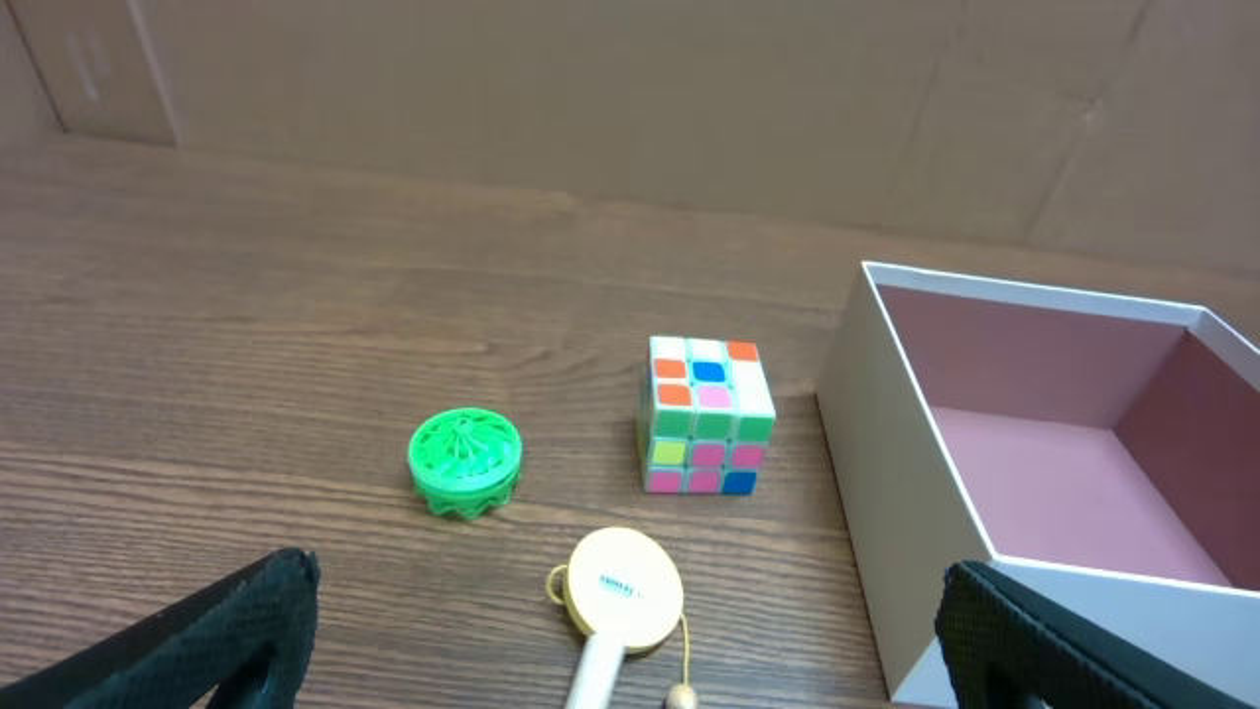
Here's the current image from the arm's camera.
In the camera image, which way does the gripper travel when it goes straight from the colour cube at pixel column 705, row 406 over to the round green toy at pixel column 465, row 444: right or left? Left
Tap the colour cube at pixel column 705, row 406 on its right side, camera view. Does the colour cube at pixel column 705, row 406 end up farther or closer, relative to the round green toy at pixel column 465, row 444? Closer
